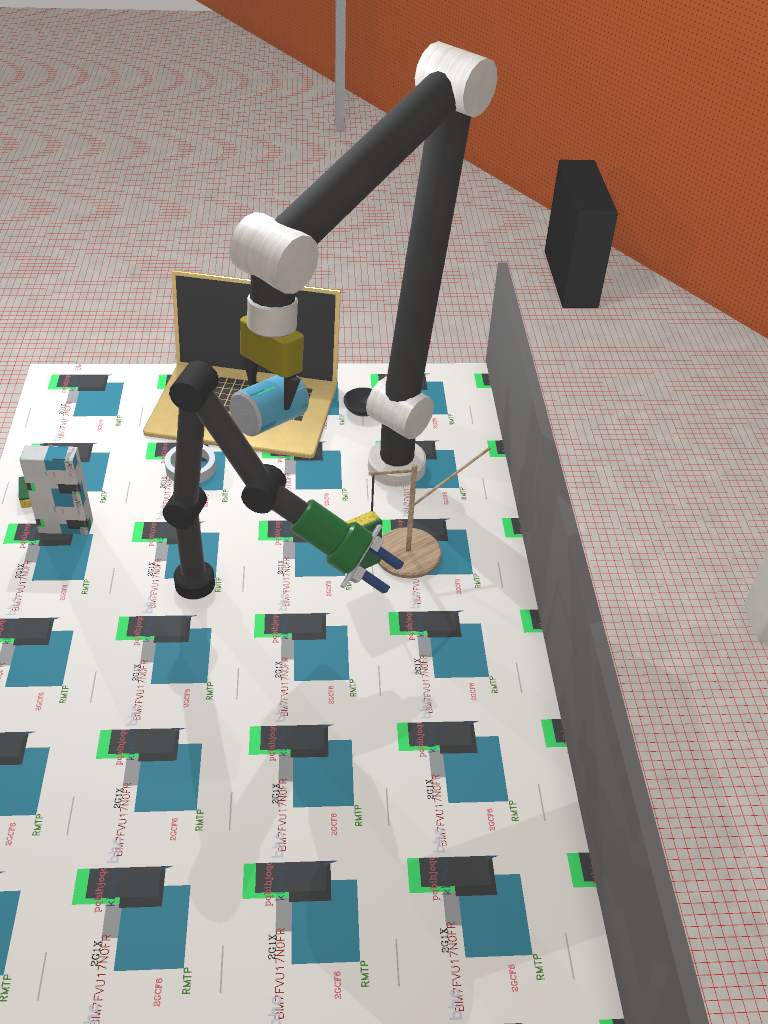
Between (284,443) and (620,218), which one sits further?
(620,218)

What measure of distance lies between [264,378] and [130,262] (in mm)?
1894

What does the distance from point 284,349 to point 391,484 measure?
558 mm

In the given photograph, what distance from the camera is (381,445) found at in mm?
2064

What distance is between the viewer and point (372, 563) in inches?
72.66

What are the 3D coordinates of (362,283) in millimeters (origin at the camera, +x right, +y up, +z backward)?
(-79, 843, -3895)

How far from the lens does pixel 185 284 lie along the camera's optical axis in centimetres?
220.7

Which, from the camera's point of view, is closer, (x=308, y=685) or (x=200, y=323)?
(x=308, y=685)

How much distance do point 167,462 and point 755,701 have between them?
60.48 inches

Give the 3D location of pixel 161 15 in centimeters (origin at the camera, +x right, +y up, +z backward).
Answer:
(-122.4, 273.0, -580.2)

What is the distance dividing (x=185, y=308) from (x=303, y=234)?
805 mm

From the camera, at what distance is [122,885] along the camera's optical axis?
1464 millimetres

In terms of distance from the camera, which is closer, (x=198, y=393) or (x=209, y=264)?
(x=198, y=393)

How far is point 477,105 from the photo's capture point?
164.3cm

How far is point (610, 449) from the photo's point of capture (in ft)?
10.69

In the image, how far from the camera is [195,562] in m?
1.80

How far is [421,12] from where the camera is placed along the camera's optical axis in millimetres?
4508

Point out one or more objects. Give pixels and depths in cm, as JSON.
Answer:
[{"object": "can", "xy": [266, 405], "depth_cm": 162.9}]
